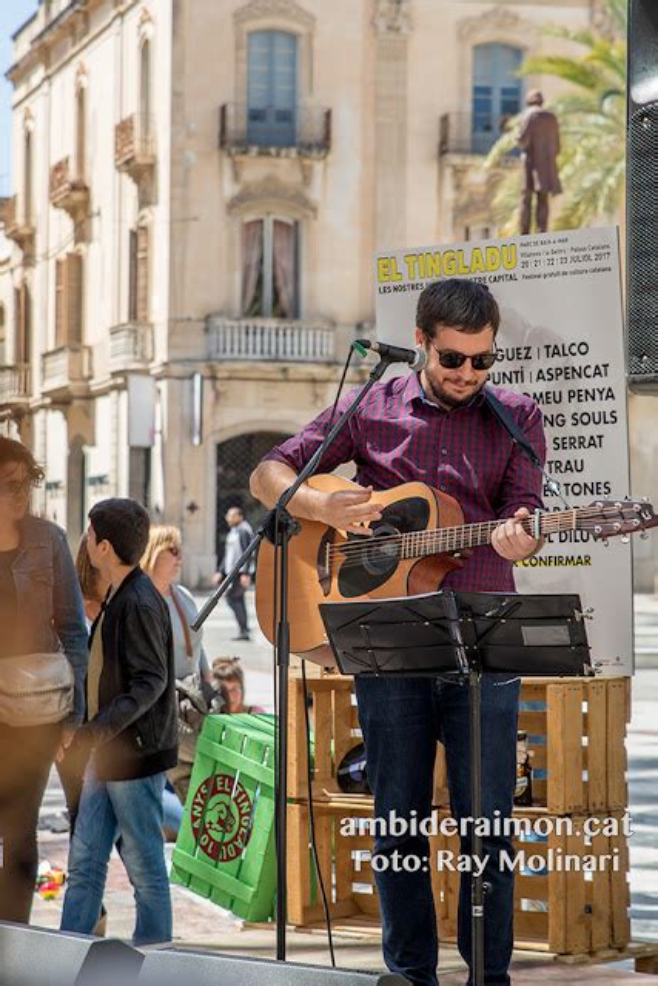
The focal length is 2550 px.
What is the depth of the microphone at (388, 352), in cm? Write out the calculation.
Edges: (352, 347), (425, 360)
Physical span across the view ≈ 19.2 cm
Apparent span = √((425 − 352)² + (360 − 347)²) = 74 px
Distance from the camera = focal length × physical span / apparent span = 2550 × 19.2 / 74 = 661.6 cm
